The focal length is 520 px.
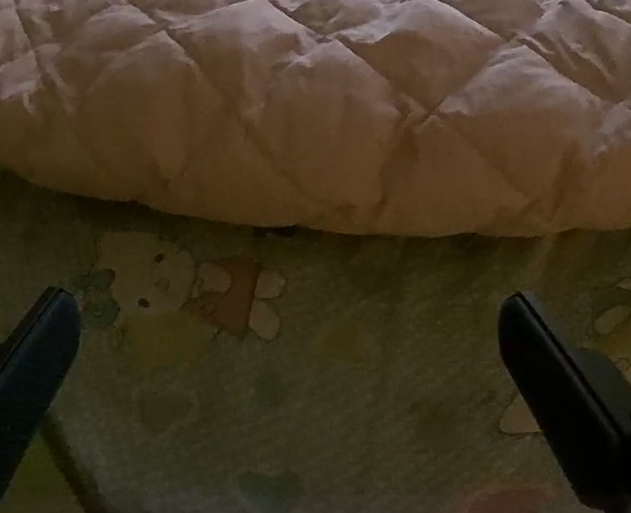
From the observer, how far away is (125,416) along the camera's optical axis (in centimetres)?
24.3

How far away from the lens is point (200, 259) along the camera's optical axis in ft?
1.01

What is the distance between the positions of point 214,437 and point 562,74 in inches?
10.55

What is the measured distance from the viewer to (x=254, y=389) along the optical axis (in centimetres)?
25.3

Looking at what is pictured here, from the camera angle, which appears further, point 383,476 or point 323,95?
point 323,95

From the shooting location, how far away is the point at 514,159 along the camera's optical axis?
0.25m

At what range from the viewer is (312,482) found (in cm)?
22.0

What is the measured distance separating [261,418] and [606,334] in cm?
18.7

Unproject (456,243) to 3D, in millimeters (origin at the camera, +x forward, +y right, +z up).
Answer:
(303, 84, 6)

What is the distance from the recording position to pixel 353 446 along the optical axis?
0.23m

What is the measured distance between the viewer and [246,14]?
30.2 centimetres

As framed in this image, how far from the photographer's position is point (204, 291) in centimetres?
29.2

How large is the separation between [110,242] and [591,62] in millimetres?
321

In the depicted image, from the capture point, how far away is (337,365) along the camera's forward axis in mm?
259

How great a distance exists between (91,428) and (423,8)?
0.31m

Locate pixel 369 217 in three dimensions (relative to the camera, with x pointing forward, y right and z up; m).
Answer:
(0.280, 0.029, 0.021)

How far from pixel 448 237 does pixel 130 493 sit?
8.83 inches

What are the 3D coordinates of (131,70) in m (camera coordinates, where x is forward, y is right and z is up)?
(0.278, -0.109, 0.106)

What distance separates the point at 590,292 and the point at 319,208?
165 mm

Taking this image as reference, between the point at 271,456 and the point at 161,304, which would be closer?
the point at 271,456
